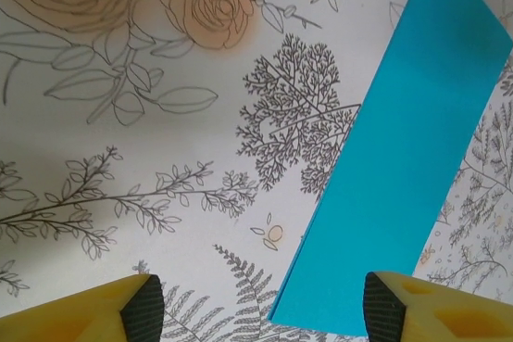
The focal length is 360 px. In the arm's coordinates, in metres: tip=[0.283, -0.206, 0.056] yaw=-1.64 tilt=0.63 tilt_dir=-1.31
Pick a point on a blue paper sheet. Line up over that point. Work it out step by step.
Blue paper sheet: pixel (449, 48)
Where the gripper would land: (192, 228)
Error right in the picture ~ 0.149 m
Error up in the picture ~ 0.061 m
Picture right, in the arm's axes = (cos(yaw), sin(yaw)) = (cos(-1.64), sin(-1.64)) = (-0.069, -0.998)
Picture up, in the arm's axes = (-sin(yaw), cos(yaw)) = (0.998, -0.069)
Move = error right * picture right + error up * picture up = 0.149 * (-0.069, -0.998) + 0.061 * (0.998, -0.069) = (0.051, -0.153) m
Goal = tip + move = (0.283, -0.206) + (0.051, -0.153) = (0.334, -0.359) m
Distance to move = sqrt(0.051**2 + (-0.153)**2) = 0.161 m
Lined up already (within 0.02 m)? 0.161 >= 0.02, so no
